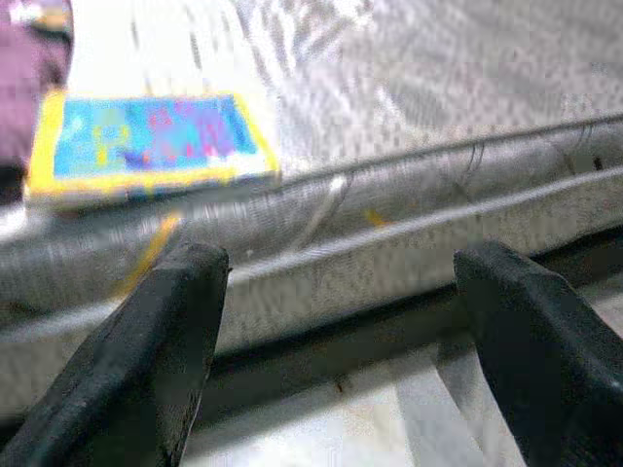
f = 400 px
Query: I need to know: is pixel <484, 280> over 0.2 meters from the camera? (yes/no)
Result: No
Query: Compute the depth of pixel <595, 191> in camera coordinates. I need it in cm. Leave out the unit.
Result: 46.9
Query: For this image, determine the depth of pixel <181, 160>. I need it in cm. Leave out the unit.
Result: 32.6
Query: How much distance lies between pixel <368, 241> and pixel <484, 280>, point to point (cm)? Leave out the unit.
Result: 28.0
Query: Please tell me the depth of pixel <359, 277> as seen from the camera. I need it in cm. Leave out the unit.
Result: 41.2
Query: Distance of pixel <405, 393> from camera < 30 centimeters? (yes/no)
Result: No
